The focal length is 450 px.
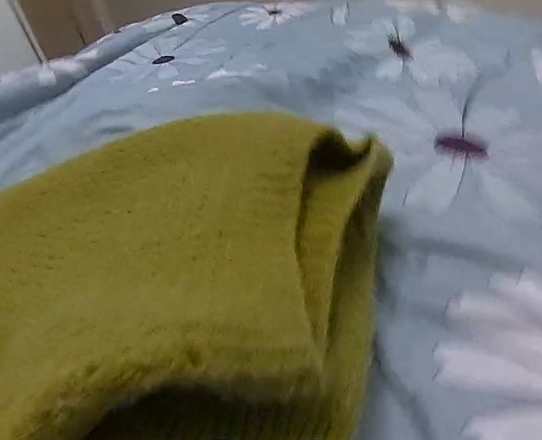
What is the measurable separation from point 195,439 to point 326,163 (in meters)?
0.16

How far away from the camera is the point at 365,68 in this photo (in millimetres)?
494

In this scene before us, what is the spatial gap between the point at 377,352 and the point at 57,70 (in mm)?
828

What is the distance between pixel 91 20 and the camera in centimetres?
283.8

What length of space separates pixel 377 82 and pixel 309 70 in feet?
0.24

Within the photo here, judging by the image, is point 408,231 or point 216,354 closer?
point 216,354

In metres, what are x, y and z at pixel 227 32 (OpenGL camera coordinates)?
(-0.076, 0.352, -0.777)

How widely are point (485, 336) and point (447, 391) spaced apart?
0.143 ft

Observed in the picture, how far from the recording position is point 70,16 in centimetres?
276.9

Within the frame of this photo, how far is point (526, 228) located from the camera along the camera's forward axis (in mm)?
283

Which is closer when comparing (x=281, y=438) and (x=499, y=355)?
(x=281, y=438)

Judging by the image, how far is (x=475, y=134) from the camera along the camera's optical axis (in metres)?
0.37

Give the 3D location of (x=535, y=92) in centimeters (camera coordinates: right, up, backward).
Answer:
(26.5, 14.7, -39.2)

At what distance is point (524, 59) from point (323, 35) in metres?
0.28

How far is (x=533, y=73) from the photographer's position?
16.75 inches

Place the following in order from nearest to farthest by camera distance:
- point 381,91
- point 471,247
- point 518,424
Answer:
point 518,424
point 471,247
point 381,91

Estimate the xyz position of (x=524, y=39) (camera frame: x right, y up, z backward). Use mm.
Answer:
(334, 266, -504)

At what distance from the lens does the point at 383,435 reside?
19.3 centimetres

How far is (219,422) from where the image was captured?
149 millimetres

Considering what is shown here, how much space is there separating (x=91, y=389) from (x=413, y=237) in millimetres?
224

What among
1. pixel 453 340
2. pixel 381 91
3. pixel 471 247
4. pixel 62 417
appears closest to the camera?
pixel 62 417

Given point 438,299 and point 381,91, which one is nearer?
point 438,299

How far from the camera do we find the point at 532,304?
0.769 ft
